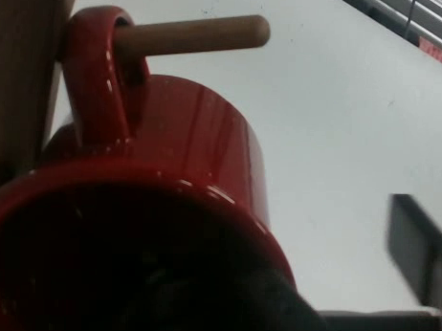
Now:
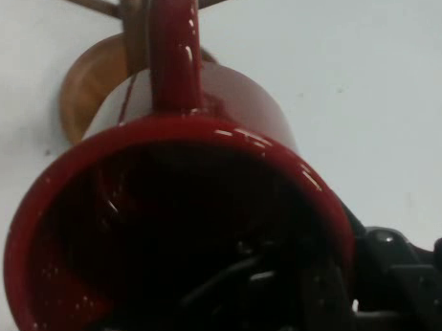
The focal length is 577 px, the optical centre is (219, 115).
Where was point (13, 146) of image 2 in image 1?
out of view
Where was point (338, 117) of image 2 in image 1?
out of view
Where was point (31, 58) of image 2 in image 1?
out of view
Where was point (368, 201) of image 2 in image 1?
out of view
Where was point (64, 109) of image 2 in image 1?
out of view
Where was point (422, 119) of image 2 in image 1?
out of view
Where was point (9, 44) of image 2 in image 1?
out of view
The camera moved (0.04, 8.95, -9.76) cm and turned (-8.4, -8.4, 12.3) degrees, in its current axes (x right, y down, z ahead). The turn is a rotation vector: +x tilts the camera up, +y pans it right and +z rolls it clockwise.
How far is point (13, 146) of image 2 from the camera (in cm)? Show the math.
Match in image 1: out of view, so can't triangulate
Estimated depth: about 48.5 cm
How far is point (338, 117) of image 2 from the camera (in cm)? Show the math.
Match in image 1: out of view, so can't triangulate
Estimated depth: about 52.5 cm
